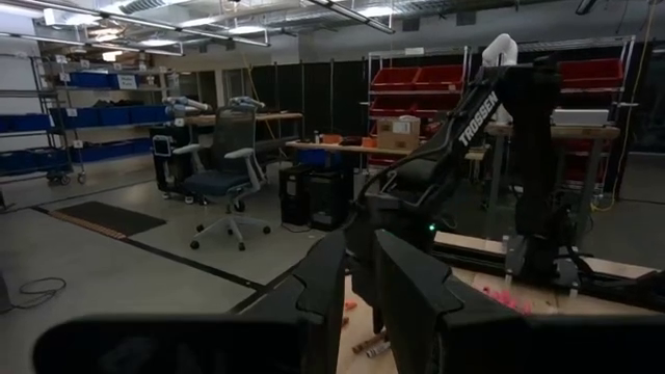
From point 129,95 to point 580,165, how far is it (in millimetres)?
6256

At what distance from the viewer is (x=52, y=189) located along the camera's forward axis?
14.870 ft

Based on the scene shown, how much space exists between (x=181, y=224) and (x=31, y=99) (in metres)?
3.453

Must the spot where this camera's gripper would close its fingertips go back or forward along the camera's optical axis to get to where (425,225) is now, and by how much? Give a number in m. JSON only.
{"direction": "forward", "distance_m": 0.327}

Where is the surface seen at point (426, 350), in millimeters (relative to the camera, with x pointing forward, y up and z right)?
(67, -32, 18)

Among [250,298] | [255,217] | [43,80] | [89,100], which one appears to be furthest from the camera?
[89,100]

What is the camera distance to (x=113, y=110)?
4.957 metres

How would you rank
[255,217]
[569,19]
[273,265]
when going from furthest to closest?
[569,19]
[255,217]
[273,265]

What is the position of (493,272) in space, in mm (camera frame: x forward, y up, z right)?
(686, -169, 325)

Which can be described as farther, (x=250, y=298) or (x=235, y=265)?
(x=235, y=265)

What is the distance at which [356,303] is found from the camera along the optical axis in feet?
1.964

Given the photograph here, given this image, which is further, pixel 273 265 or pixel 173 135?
pixel 173 135

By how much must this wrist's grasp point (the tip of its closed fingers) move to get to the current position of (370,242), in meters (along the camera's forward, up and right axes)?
(0.295, -0.044, 0.033)

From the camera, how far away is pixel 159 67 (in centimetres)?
571.5

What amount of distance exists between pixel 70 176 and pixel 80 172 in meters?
0.233

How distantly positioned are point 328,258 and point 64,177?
6045 mm

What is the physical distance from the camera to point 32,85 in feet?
15.438

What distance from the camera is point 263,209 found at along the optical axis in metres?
3.714

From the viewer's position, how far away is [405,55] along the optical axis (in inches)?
161.94

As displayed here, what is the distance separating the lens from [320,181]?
3.083 meters

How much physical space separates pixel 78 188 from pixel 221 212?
252.4cm

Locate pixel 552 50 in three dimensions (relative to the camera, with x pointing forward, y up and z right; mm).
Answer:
(3556, 1493, 2326)

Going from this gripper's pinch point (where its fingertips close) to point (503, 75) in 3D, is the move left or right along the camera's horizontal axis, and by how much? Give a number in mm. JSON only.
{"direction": "right", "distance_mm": 228}

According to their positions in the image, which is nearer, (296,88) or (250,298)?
(250,298)

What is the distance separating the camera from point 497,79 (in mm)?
470

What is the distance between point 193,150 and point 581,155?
3417 millimetres

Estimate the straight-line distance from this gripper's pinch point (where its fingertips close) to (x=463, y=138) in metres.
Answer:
0.392
